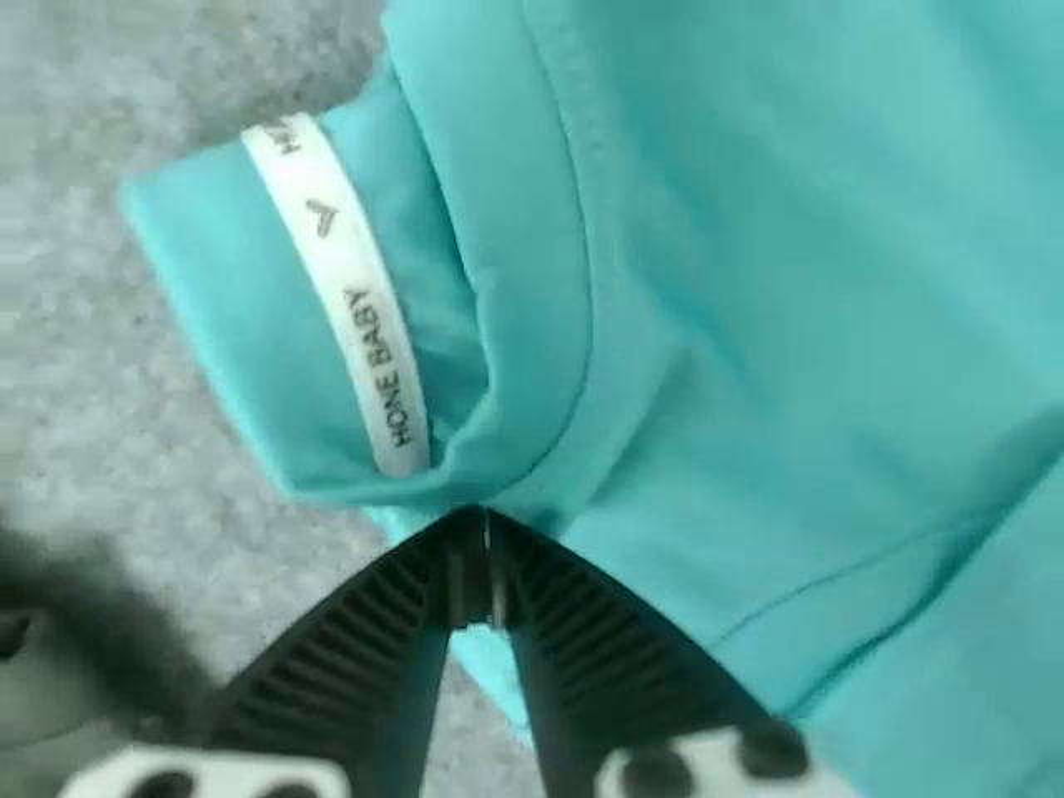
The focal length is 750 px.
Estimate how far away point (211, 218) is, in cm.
10.3
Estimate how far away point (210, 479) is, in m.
0.145
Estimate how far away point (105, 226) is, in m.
0.137
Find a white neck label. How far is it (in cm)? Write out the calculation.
Position in the image: (341, 300)
Endpoints: (324, 305), (390, 277)
Apparent size = √((390 - 324)² + (305 - 277)²) = 72 px
True size ≈ 1.0 cm
Distance from the camera = focal length × true size / apparent size = 750 × 1.0 / 72 = 10.4 cm
